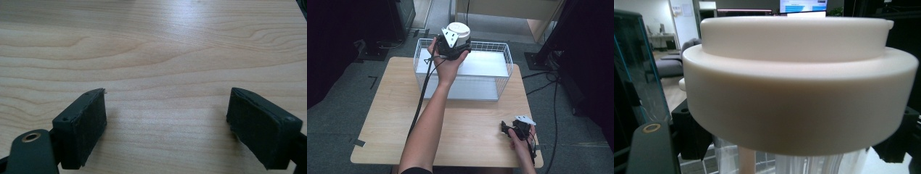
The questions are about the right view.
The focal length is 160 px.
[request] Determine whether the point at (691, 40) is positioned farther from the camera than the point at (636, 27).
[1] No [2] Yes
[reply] [2] Yes
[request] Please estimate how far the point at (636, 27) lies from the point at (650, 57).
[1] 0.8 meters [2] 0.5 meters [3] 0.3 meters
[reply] [3] 0.3 meters
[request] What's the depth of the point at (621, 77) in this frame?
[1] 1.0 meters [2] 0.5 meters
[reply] [1] 1.0 meters
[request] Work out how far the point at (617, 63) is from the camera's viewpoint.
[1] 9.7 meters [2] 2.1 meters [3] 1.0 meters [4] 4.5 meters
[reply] [3] 1.0 meters
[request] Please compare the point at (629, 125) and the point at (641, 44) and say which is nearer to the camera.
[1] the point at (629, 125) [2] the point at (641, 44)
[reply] [1] the point at (629, 125)
